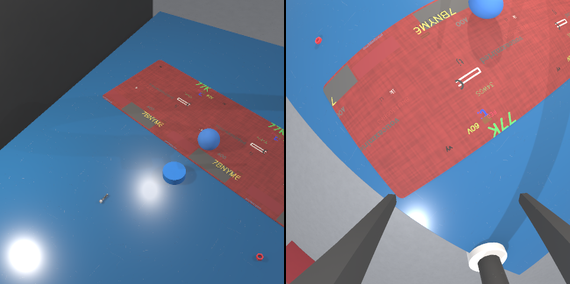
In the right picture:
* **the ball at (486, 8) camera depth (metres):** 0.173
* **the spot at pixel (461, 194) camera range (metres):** 0.275
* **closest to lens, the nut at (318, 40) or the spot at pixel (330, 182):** nut at (318, 40)
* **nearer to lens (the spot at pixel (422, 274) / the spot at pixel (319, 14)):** spot at pixel (319, 14)
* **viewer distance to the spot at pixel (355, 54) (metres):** 0.241
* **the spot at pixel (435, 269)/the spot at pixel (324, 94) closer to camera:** spot at pixel (324, 94)
